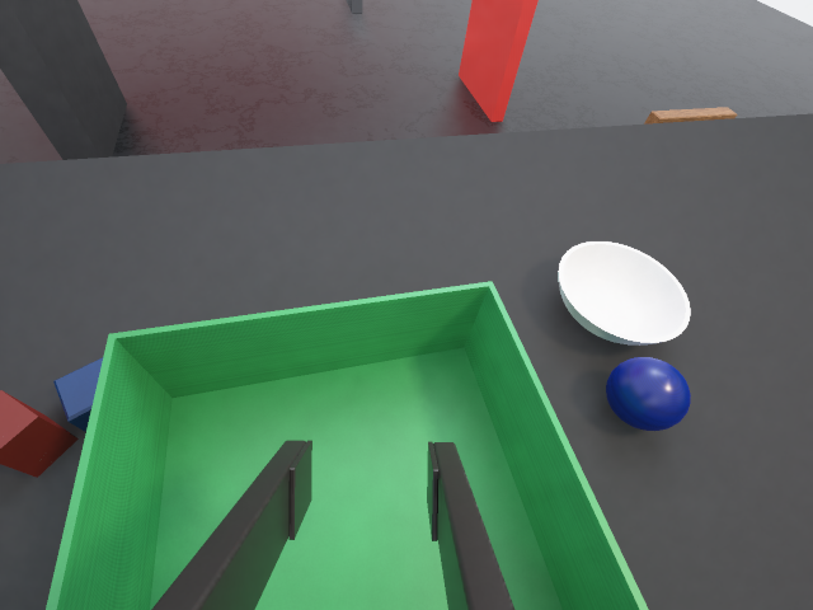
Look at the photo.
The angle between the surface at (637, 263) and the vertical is 25 deg.
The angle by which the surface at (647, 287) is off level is 53 deg.
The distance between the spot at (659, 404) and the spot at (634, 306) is 10 centimeters.
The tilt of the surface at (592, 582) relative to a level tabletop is 90 deg.
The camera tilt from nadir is 37 deg.
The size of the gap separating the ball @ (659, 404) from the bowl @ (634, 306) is 1 centimeter.
